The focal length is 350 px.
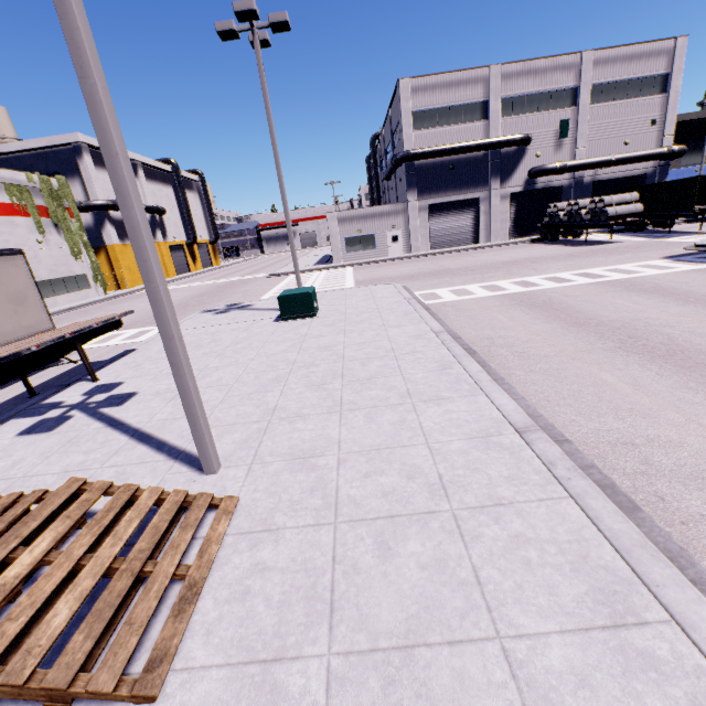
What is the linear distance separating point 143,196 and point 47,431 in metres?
50.6

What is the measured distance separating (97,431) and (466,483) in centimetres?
665

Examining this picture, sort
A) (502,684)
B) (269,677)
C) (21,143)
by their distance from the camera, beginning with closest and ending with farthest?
(502,684) → (269,677) → (21,143)

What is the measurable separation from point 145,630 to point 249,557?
95 cm

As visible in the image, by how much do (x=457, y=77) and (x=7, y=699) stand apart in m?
41.1

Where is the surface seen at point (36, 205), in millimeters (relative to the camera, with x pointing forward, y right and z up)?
(30156, -26999, 12581)

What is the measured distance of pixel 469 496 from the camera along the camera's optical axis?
12.8 feet

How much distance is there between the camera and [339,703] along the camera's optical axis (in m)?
2.33

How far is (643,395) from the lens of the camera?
5.86 meters

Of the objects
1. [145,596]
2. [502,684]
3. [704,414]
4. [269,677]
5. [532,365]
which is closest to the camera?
[502,684]

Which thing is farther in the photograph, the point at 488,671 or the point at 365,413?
the point at 365,413

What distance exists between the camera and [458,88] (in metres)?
31.5

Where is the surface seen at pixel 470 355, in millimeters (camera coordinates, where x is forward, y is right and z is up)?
(8312, 2767, -65)

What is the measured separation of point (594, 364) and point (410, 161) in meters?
31.3

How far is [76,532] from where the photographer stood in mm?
4199

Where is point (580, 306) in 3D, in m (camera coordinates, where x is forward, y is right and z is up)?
(11.24, 7.25, 1.49)

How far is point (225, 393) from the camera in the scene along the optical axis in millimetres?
7637

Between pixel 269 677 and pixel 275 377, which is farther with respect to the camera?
pixel 275 377

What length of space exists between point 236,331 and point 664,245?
2464cm

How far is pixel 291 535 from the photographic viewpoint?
3709mm

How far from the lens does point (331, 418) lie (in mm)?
5945

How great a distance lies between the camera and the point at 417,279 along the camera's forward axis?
20.8m
